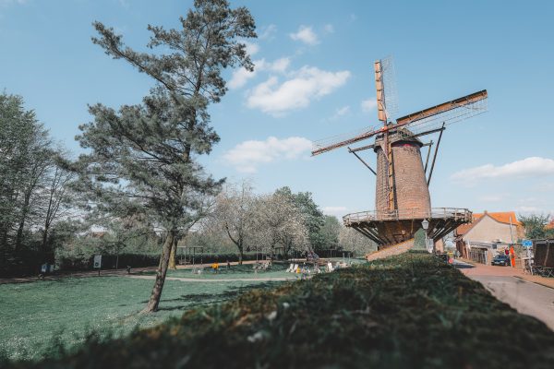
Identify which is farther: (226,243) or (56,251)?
(226,243)

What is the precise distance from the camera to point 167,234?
13359 millimetres

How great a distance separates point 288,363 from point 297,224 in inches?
1919

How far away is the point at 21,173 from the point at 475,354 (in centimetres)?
3557

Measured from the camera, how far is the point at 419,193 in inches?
998

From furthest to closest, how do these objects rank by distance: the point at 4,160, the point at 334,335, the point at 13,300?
the point at 4,160
the point at 13,300
the point at 334,335

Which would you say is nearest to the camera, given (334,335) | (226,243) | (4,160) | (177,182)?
(334,335)

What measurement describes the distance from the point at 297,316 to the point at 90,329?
11.0m

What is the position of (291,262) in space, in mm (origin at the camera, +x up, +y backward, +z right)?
(-13425, -51031, 2463)

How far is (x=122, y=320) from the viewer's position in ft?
37.5

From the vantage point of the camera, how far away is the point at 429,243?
22.4m

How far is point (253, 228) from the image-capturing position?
42906 millimetres

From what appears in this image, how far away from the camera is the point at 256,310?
7.88ft

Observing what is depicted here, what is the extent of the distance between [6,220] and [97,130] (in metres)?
20.5

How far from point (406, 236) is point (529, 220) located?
1131 inches

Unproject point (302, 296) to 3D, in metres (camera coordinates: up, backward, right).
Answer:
(-0.99, -2.61, 0.22)

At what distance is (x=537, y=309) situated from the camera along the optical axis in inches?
447

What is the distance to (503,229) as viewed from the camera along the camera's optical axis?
190 ft

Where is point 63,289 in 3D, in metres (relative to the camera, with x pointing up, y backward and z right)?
(-7.70, -21.78, -15.70)

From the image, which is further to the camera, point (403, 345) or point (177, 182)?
point (177, 182)

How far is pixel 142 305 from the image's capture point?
49.9ft

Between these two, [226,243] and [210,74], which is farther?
[226,243]

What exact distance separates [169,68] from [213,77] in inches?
86.0
